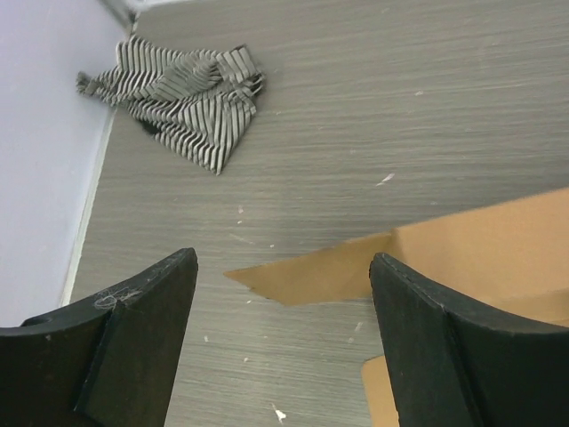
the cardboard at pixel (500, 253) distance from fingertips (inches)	5.1
